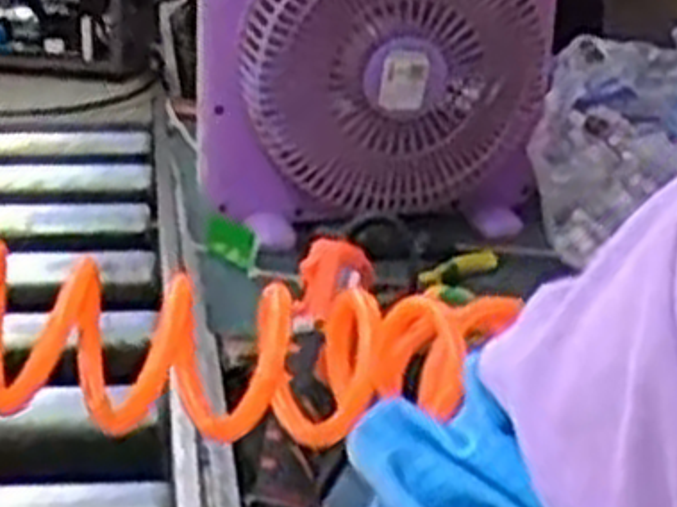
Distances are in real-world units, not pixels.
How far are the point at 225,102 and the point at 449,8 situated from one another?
0.688 feet

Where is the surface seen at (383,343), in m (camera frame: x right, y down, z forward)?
(0.017, 0.034, 0.541)

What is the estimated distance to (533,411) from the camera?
14.91 inches

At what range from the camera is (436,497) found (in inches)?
15.14

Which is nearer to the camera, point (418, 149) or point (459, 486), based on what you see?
point (459, 486)

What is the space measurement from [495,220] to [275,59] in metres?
0.27

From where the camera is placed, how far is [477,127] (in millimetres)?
1269

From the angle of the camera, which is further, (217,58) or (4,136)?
(4,136)

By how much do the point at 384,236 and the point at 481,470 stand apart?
0.82m

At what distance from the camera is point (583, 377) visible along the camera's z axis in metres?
0.37

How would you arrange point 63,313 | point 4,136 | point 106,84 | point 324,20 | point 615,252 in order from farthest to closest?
point 106,84 → point 4,136 → point 324,20 → point 63,313 → point 615,252

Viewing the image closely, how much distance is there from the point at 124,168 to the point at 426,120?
51.2cm

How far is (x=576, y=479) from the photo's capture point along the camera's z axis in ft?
1.21

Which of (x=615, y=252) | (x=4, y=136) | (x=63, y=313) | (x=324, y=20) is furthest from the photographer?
(x=4, y=136)

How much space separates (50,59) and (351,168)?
863 mm

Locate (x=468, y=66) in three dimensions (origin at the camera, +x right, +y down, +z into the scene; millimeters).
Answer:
(113, -163, 1250)

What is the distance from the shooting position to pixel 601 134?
150.0cm

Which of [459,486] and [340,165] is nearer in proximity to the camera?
[459,486]

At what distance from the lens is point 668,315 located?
338 mm

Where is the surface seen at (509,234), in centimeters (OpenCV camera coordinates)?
(15.5, -1.7, 131.4)

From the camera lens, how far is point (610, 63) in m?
1.47

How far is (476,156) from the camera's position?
1271mm

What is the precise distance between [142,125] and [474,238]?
606 mm
